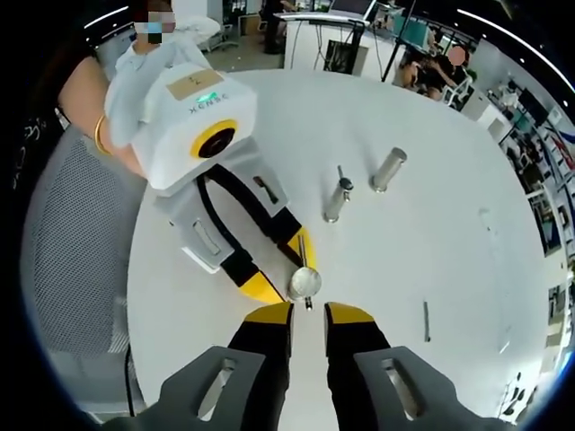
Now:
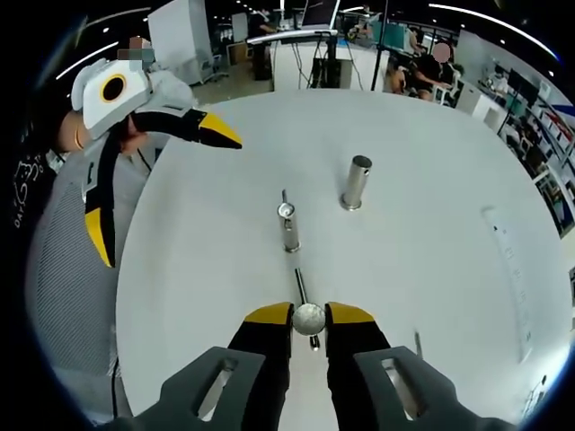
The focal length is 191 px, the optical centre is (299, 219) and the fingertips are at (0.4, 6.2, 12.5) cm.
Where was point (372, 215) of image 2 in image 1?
[395, 200]
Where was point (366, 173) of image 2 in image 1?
[401, 163]
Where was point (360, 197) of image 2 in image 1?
[387, 183]
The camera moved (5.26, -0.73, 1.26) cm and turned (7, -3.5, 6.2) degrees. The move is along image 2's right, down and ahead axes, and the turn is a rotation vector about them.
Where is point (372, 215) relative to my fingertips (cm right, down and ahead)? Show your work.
Same point in image 1: (395, 200)
Lens distortion: too large to triangulate
Estimated depth ≈ 20.9 cm
Right of the camera ≈ 8.4 cm
Down from the camera ≈ -0.4 cm
Offset = (right, down, depth) - fingertips = (8.4, -0.4, 20.9) - (0.4, 6.2, 12.5) = (8.0, -6.6, 8.4) cm
Would closing now pinch that exact spot? no
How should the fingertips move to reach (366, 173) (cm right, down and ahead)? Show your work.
Same point in image 1: (401, 163)
Lens distortion: too large to triangulate
Estimated depth ≈ 16.9 cm
Right of the camera ≈ 6.3 cm
Down from the camera ≈ -4.4 cm
Offset = (right, down, depth) - fingertips = (6.3, -4.4, 16.9) - (0.4, 6.2, 12.5) = (5.9, -10.6, 4.4) cm
Would closing now pinch that exact spot? no
